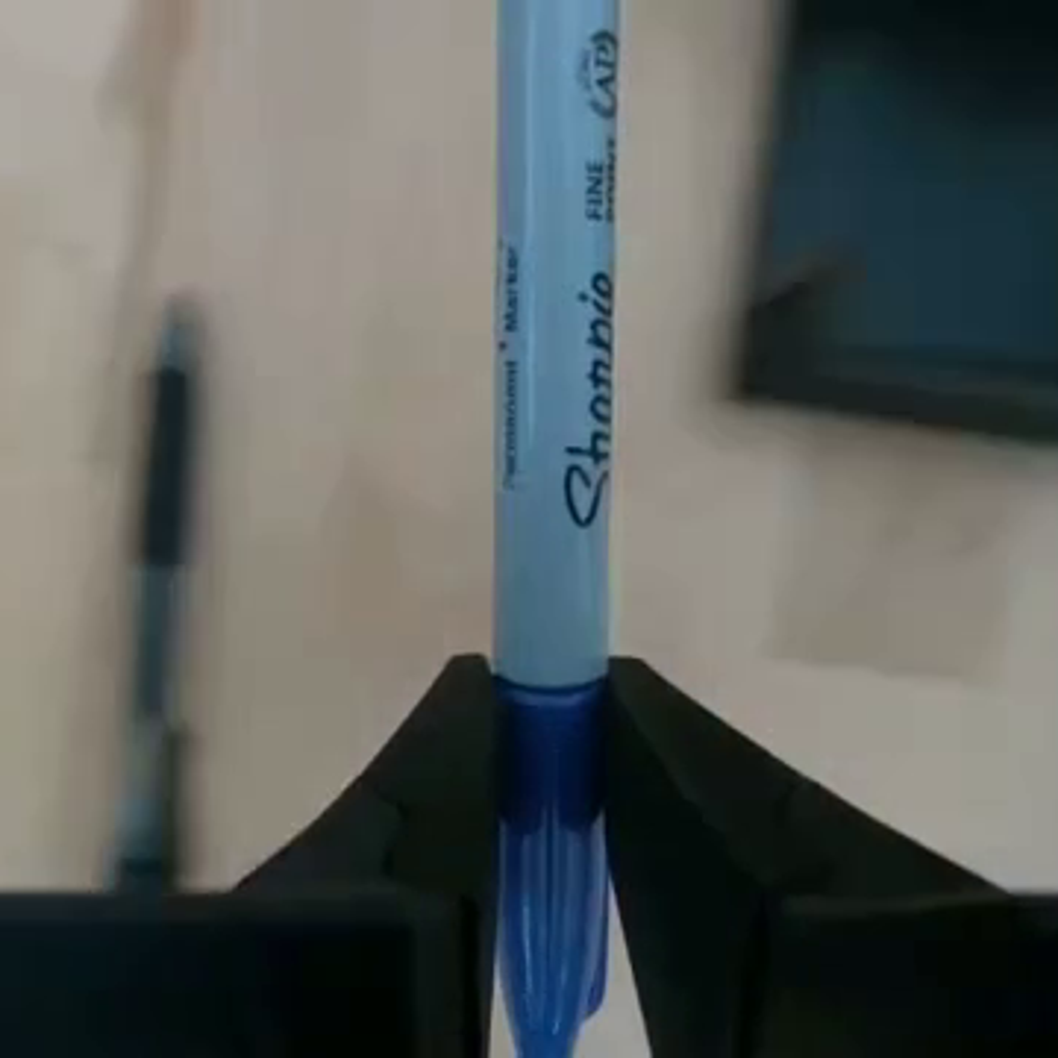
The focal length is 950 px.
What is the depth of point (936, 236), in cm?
19.2
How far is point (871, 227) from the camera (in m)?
0.192
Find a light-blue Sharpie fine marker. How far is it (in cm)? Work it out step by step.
Position in the image: (571, 60)
Edges: (497, 528), (605, 529)
Span in pixels = √((605 − 497)² + (529 − 528)²) = 108 px
Actual span ≈ 1.1 cm
Distance from the camera = focal length × actual span / span in pixels = 950 × 1.1 / 108 = 9.7 cm
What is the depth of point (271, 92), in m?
0.199
